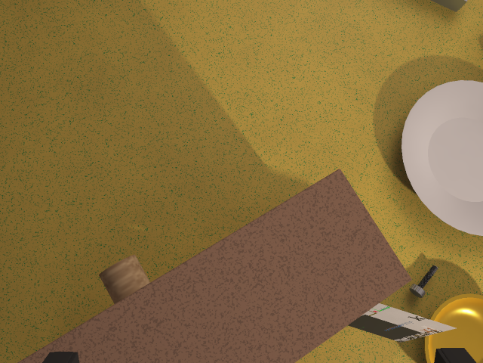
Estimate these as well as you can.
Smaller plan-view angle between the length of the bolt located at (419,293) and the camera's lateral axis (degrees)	47
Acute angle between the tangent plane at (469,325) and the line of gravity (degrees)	90
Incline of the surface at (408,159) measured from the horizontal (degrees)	18
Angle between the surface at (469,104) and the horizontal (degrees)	25
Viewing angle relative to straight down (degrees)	14
